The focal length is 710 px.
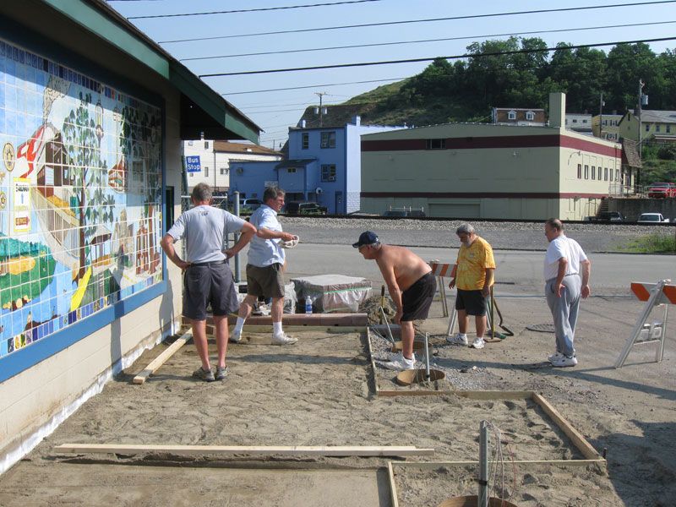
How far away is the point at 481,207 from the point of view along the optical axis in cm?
5828

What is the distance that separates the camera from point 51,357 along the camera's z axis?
18.5ft

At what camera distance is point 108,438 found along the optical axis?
17.8ft

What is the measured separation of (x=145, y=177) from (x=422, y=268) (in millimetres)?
3358

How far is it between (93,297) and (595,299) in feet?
36.0

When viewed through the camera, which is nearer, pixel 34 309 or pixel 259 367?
pixel 34 309

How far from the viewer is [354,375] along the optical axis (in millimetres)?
7512

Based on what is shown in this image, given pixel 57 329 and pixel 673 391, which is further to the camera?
pixel 673 391

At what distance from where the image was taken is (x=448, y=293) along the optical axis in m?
15.6

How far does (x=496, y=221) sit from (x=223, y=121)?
1098 inches

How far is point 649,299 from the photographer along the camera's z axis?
835cm

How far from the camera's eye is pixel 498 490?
462cm

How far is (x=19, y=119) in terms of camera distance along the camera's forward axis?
517 cm

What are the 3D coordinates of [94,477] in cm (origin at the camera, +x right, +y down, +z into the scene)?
(-164, 150, 479)

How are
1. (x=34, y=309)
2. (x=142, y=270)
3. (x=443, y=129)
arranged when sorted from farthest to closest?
(x=443, y=129) > (x=142, y=270) > (x=34, y=309)

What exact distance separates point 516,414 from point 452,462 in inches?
58.4

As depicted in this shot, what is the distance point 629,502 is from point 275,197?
5.45 meters

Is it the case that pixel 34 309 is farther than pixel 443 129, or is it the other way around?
pixel 443 129

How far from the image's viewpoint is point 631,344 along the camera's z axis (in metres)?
8.29

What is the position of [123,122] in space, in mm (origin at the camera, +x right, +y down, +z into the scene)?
(-2245, -1368, 7477)

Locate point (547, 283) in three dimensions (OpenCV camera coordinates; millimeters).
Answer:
(2460, 351, 8359)

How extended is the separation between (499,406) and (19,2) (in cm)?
511

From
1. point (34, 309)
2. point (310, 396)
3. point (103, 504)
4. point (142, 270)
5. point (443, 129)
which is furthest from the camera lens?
point (443, 129)
